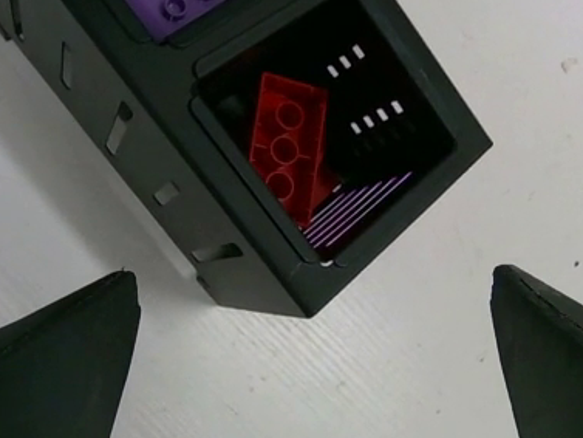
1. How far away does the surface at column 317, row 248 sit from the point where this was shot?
24.0 cm.
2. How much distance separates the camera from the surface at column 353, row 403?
35.1 cm.
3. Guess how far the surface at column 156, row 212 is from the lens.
29.5 cm.
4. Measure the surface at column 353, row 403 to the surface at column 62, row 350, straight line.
26.5 cm.
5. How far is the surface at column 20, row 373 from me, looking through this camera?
9.7 cm.
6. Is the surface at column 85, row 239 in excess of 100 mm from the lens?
Yes.
